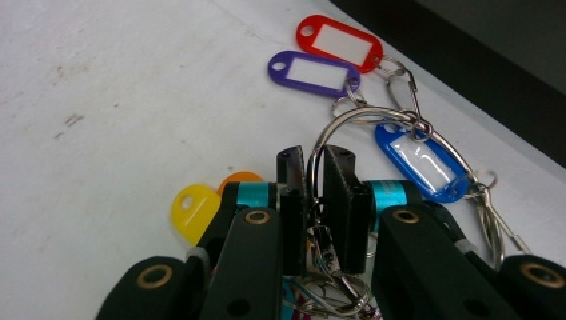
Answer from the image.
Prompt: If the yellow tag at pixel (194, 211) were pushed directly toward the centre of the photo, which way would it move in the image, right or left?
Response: right

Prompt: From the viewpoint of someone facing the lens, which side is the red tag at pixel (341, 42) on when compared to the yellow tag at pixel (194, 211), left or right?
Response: left

